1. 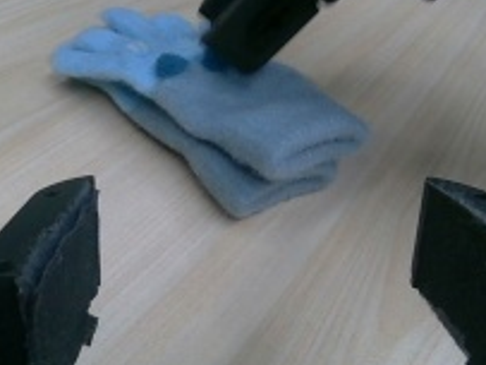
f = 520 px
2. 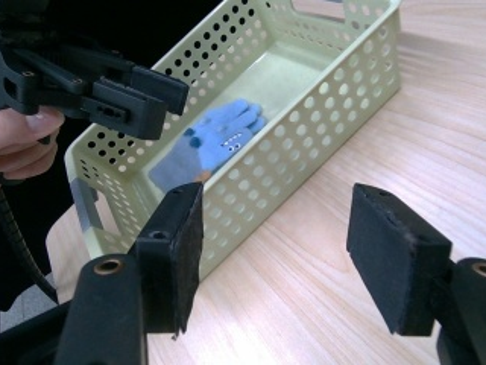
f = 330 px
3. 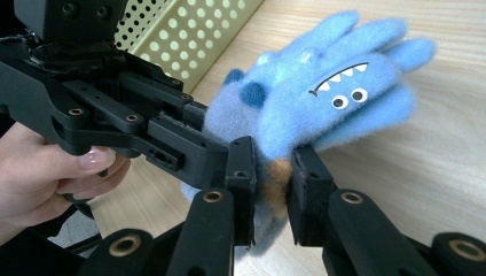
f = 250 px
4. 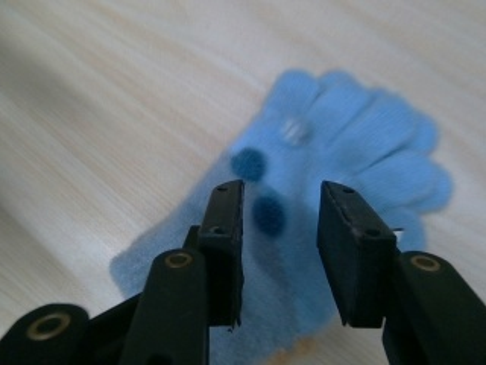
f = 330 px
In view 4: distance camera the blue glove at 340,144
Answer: 5.5 inches
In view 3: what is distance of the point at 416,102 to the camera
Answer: 6.4 inches
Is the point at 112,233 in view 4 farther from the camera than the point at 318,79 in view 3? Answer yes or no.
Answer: yes
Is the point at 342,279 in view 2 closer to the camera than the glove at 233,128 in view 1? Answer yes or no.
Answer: no
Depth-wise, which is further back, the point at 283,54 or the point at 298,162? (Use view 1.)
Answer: the point at 283,54
